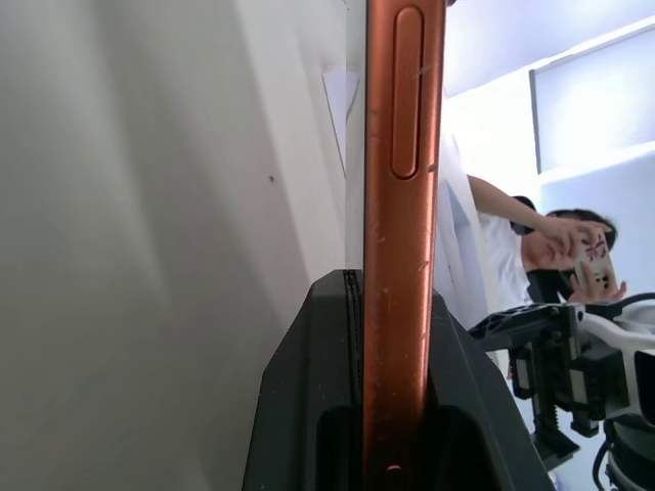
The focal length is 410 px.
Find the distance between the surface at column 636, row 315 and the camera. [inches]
Approx. 10.7 inches
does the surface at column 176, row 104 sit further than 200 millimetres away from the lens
No
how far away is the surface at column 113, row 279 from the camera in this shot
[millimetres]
Approx. 82 millimetres
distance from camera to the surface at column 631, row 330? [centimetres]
Approx. 26.0 centimetres
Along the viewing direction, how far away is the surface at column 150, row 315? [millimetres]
Approx. 87 millimetres
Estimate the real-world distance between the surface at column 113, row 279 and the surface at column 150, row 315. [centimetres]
Approx. 1.1 centimetres
